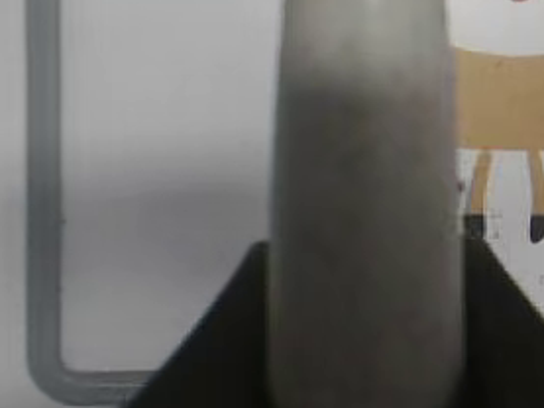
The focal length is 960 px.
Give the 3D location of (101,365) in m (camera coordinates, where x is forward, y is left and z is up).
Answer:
(0.245, 0.041, -0.039)

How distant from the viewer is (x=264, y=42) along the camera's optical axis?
0.752ft

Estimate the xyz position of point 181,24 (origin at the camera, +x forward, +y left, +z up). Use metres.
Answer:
(0.230, 0.022, 0.043)

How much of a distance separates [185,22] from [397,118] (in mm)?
164

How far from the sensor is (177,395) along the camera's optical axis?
0.283 ft

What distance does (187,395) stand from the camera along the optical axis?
8.6 centimetres

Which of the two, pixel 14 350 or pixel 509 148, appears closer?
pixel 509 148

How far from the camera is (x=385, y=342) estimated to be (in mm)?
78

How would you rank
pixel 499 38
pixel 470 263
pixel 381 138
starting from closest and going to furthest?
pixel 381 138, pixel 470 263, pixel 499 38

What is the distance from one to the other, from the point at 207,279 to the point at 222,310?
5.53 inches

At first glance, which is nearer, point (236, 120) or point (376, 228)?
point (376, 228)

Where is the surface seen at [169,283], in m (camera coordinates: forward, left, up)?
(0.241, 0.024, -0.019)

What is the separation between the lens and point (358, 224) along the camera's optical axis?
75 mm

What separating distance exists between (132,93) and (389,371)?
6.54 inches

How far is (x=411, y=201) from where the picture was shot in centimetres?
7.5

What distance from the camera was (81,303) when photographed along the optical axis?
0.243 m

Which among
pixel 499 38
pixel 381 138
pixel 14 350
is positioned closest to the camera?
pixel 381 138

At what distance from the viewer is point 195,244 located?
0.783ft

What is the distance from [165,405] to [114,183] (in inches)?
6.19

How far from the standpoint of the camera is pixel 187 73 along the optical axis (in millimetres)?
232

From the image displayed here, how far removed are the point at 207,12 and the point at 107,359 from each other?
8.7cm

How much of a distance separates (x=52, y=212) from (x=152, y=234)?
0.024m

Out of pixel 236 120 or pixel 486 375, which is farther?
pixel 236 120
